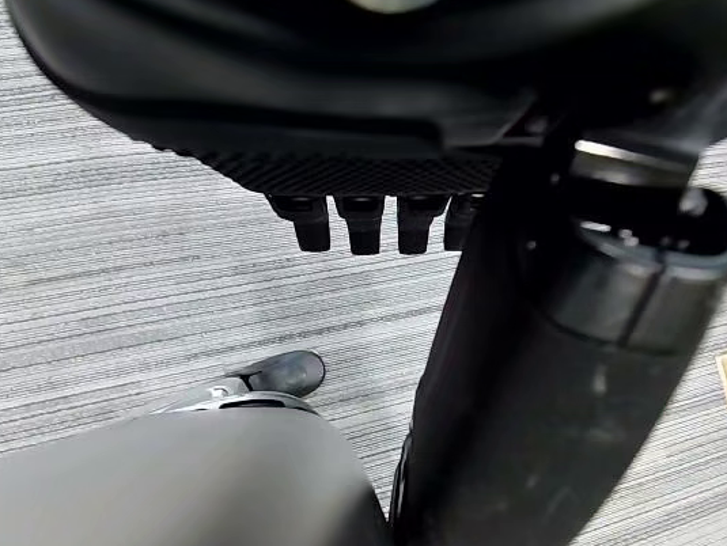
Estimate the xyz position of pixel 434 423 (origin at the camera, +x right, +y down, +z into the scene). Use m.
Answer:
(0.012, 0.026, 0.069)

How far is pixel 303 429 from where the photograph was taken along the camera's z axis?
15.7cm

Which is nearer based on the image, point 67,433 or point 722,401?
point 67,433

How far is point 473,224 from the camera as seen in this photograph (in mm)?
64

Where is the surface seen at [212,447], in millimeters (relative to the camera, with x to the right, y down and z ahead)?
(-52, 61, 144)

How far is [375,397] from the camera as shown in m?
0.595

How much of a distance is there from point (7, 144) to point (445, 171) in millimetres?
750

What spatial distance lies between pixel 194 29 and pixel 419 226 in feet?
0.333

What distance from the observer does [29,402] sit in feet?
1.802

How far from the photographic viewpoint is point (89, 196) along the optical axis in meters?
0.609

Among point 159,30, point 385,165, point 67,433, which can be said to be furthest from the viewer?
point 67,433

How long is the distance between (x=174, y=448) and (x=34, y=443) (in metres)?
0.552

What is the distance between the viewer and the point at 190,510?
11.6 cm

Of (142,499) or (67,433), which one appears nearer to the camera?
(142,499)

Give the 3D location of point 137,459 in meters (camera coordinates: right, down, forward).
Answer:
(-0.076, 0.064, 0.141)

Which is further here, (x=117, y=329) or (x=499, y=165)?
(x=117, y=329)

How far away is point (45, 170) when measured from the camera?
609mm

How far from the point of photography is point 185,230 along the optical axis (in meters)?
0.615

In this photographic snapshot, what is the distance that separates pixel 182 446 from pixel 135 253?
0.525m

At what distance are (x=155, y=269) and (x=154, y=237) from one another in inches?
1.84

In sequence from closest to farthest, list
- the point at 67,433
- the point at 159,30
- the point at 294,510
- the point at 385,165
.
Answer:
the point at 159,30 → the point at 385,165 → the point at 294,510 → the point at 67,433

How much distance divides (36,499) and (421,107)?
15.5 cm

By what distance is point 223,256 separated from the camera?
61.3cm
